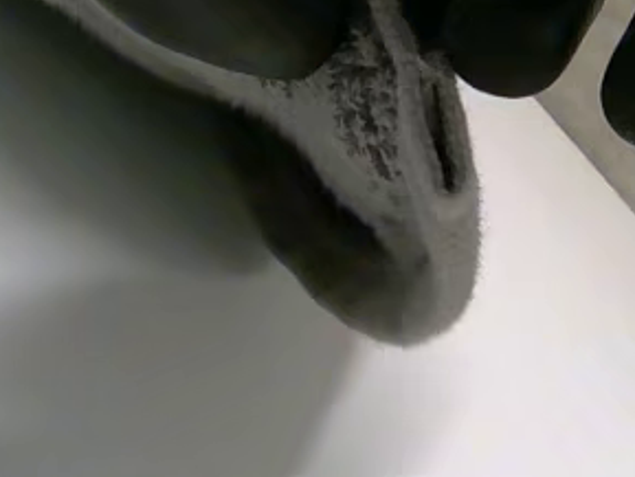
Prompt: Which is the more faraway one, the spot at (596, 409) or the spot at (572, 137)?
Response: The spot at (572, 137)

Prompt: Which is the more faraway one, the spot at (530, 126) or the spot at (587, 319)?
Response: The spot at (530, 126)

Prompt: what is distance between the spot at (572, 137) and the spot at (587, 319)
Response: 10.2 in

